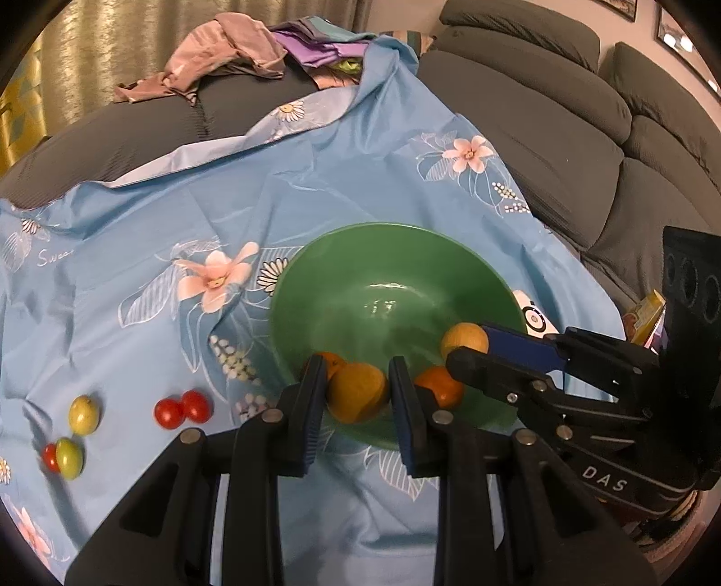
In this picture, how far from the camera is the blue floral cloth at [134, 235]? 31.3 cm
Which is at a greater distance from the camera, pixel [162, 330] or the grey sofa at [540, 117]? the grey sofa at [540, 117]
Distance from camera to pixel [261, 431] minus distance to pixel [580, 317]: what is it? -28.2 cm
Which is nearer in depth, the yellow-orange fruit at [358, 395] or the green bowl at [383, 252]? the yellow-orange fruit
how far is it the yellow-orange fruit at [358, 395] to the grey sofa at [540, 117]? 78.9 cm
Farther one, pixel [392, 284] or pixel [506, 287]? pixel [392, 284]
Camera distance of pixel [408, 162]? 53.9 cm
